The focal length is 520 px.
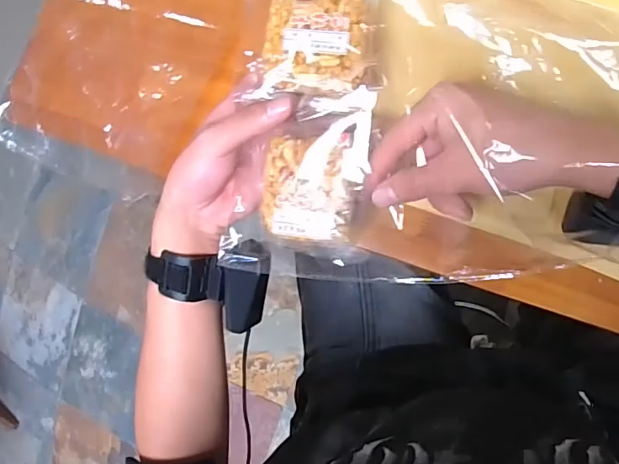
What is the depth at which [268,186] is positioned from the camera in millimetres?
357

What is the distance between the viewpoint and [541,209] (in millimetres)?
331

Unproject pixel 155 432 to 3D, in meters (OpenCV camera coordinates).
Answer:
(-0.139, 0.166, 0.407)

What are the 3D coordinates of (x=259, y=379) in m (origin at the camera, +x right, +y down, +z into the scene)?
(-0.121, 0.330, 1.144)

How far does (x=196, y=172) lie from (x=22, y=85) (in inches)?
10.63

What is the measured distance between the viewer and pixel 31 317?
1304mm

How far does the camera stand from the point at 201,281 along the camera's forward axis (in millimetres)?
391

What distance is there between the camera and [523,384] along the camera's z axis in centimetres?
44.2

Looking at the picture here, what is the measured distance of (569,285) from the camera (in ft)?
1.19

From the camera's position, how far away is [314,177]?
13.25 inches

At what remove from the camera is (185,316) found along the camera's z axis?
0.39m

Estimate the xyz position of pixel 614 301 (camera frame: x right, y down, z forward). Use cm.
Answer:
(23.7, 5.5, 35.4)

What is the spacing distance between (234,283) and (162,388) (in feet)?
0.36

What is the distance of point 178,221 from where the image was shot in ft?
1.23
